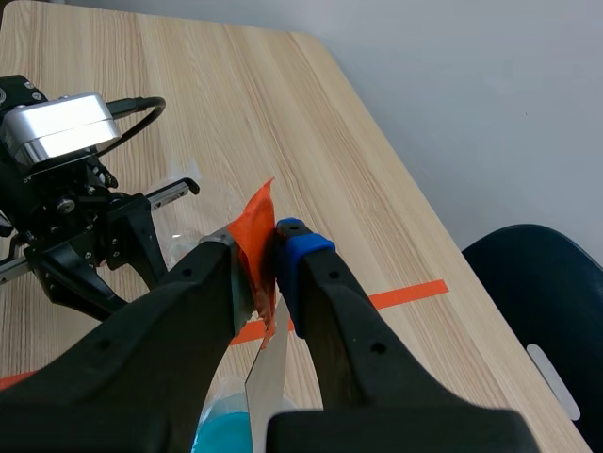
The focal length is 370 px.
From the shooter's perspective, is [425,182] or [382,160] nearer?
[382,160]

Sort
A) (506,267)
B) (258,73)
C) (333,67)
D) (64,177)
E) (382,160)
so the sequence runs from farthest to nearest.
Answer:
(333,67) > (258,73) > (382,160) > (506,267) > (64,177)

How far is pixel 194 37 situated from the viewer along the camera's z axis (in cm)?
70.3

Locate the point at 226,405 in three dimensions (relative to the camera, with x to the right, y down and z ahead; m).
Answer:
(-0.074, 0.167, 0.337)

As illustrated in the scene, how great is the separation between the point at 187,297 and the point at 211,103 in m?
0.578

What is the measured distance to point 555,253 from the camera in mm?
525

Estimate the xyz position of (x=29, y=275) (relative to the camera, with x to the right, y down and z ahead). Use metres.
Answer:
(-0.277, 0.051, 0.363)

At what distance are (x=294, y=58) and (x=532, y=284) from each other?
1.976 ft

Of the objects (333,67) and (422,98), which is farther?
(422,98)

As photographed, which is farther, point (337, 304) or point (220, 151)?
point (220, 151)

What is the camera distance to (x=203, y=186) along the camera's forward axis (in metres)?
0.494

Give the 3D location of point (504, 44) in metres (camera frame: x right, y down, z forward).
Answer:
(0.404, -0.367, 0.744)

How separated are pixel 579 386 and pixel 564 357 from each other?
0.038m

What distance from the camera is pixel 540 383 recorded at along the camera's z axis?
45.4 cm

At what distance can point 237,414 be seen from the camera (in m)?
0.314

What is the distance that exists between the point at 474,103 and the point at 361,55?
0.284m

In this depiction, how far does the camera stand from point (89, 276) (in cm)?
22.9

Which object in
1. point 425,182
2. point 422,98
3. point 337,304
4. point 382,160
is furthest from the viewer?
point 425,182

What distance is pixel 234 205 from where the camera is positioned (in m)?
0.491

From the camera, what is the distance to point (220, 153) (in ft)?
1.773

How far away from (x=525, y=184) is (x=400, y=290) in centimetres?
66.6

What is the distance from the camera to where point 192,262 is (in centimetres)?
9.4

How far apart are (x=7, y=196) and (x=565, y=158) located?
1026 mm
